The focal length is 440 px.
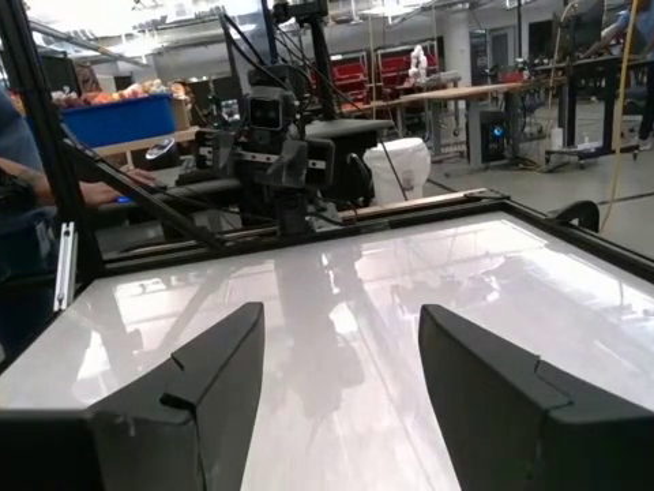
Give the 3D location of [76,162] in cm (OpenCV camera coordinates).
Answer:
(-41.2, -13.6, 69.5)

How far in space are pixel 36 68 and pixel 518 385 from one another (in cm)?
78.6

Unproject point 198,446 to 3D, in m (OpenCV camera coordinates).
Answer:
(-0.017, 0.027, 0.058)

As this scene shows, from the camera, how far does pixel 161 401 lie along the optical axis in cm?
5.9

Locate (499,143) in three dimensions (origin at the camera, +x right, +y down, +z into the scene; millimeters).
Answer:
(1799, -1065, 4754)

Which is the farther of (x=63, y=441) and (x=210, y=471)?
(x=210, y=471)

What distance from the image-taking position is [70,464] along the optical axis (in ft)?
0.109

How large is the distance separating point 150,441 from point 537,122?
5.294 meters

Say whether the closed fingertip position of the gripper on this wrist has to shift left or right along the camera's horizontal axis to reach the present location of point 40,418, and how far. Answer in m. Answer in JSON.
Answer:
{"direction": "left", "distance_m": 0.025}

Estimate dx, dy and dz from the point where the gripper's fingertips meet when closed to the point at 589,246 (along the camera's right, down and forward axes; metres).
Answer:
(0.361, -0.018, 0.527)

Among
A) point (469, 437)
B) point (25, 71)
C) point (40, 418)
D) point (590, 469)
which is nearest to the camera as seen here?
point (40, 418)

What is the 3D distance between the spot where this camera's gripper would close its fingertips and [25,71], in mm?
738

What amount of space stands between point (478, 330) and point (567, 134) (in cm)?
521.2

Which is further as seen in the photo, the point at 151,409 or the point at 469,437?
the point at 469,437

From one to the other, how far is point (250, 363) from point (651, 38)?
17.087 ft

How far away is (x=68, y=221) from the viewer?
2.319 feet

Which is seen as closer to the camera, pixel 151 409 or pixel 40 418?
pixel 40 418

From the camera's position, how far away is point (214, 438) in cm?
6.5

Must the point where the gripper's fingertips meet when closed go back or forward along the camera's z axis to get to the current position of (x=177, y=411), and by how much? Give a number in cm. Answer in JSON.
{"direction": "back", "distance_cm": 5.3}

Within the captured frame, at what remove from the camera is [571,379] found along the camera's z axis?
0.228 ft

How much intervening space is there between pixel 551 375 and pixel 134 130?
219.6 cm

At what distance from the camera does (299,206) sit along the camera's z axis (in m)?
0.785

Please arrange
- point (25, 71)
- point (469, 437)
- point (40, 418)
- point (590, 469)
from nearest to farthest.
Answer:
point (40, 418)
point (590, 469)
point (469, 437)
point (25, 71)

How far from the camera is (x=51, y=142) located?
662 mm

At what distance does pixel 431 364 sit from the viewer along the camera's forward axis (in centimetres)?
9.8

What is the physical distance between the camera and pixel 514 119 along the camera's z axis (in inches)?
181.02
